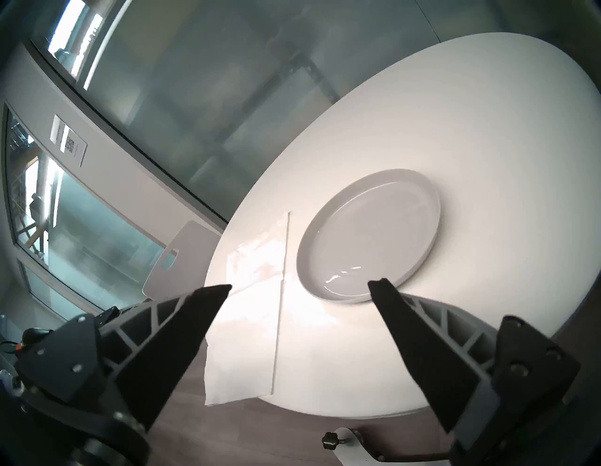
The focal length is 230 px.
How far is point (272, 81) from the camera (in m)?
0.875
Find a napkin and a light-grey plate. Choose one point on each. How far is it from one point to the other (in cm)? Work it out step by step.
Napkin: pixel (254, 325), depth ≈ 31.0 cm
Light-grey plate: pixel (371, 234), depth ≈ 26.5 cm
Offset across the image ≈ 19.4 cm
Depth offset = 31.0 − 26.5 = 4.5 cm
Distance = √(offset across the image² + depth offset²) = √(19.4² + 4.5²) = 19.9 cm
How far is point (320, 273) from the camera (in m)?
0.283
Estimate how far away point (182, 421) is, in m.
1.376
